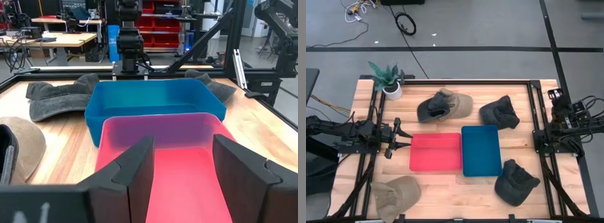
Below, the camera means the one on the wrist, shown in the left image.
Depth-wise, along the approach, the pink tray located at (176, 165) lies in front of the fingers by 196 mm.
